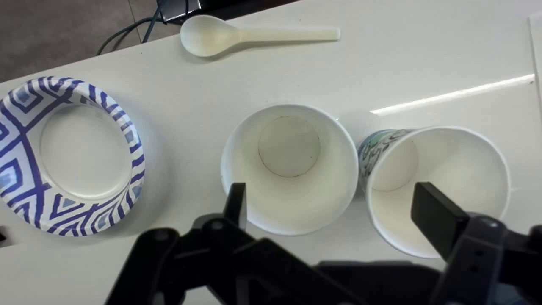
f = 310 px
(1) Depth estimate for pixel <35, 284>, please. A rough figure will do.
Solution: 357 mm.
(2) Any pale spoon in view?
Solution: Yes.
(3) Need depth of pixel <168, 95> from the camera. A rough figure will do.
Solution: Somewhere near 307 mm.
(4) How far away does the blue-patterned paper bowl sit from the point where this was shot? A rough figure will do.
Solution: The blue-patterned paper bowl sits about 319 mm away.
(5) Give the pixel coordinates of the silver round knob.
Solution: This image doesn't seem to have a silver round knob in it.
